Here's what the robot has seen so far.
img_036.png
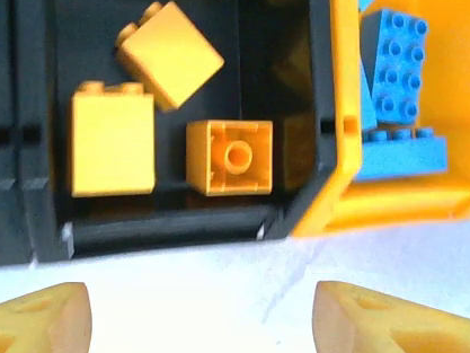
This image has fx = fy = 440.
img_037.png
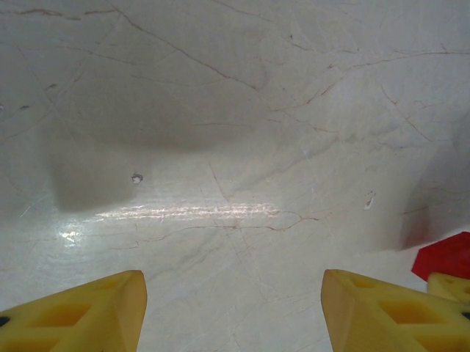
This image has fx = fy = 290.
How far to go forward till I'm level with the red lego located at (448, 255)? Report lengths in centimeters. approximately 7.5 centimeters
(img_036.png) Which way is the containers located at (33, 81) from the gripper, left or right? left
